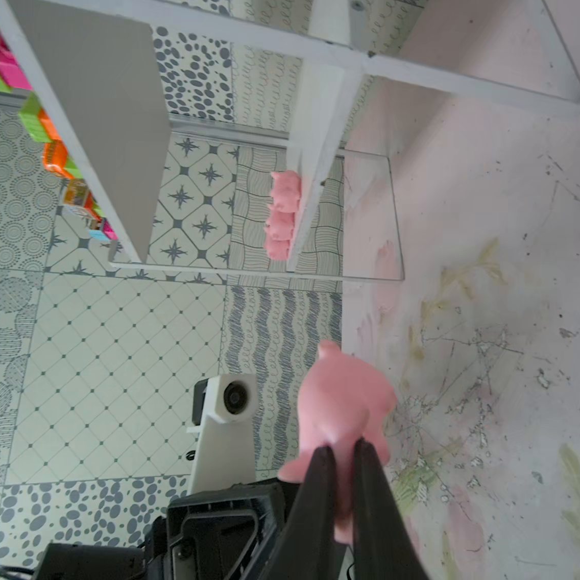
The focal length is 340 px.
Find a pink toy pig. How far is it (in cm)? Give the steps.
Location: (285, 191)
Opposite edges: (285, 171), (285, 212)
Size in pixels = 212 - 171 = 41 px
True size ≈ 3.8 cm
Distance from the camera = focal length * true size / size in pixels = 340 * 3.8 / 41 = 31.5 cm
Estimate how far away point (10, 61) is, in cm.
19.1
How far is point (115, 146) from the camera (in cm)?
28.7
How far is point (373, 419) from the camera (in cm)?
9.5
